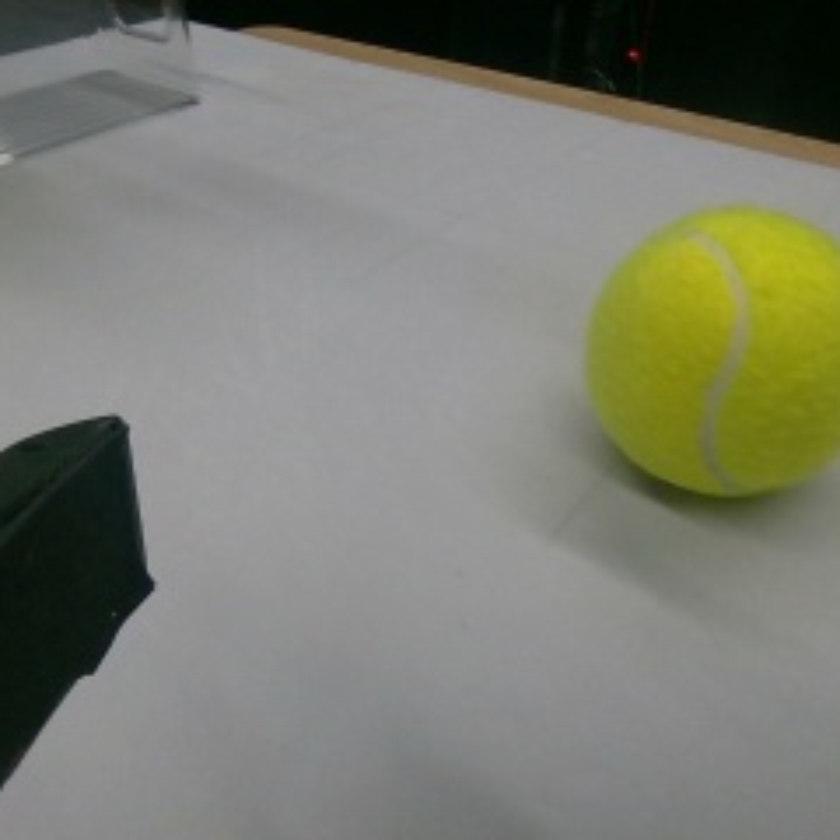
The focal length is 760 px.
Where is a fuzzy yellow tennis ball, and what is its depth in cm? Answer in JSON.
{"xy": [740, 330], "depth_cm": 14.8}
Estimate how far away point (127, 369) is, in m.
0.23
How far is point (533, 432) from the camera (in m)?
0.21
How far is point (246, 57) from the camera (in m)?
0.49
